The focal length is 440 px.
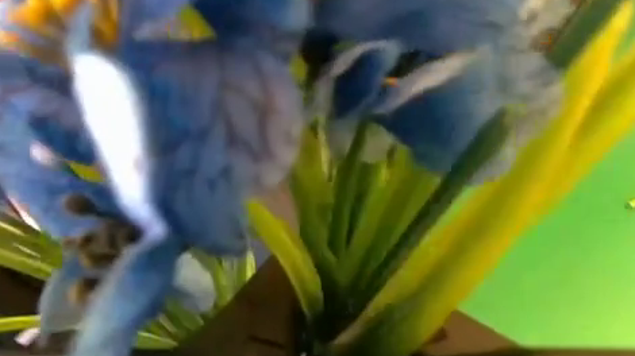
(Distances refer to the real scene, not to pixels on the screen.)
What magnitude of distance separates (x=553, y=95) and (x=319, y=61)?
0.04 metres

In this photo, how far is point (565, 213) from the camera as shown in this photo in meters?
0.36

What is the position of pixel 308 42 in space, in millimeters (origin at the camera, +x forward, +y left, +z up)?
(75, 2, 23)

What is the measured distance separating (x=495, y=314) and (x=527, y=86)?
0.28m

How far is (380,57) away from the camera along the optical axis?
7.5 centimetres

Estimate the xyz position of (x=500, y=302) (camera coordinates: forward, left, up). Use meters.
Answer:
(0.322, -0.129, -0.089)

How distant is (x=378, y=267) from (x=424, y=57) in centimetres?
3.8

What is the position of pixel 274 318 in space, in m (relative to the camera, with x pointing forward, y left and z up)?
(0.064, 0.006, -0.021)

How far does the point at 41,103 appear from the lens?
0.08 metres

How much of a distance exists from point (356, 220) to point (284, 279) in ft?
0.06

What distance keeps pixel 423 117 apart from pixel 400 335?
0.04m

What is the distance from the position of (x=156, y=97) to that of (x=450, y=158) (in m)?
0.05

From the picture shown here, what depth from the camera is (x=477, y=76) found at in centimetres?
7.4

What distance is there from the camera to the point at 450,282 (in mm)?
73

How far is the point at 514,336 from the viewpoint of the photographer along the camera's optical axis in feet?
1.00

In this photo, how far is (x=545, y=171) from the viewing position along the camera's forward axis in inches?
3.01

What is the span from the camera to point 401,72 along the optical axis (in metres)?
0.08

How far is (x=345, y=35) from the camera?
0.08 metres
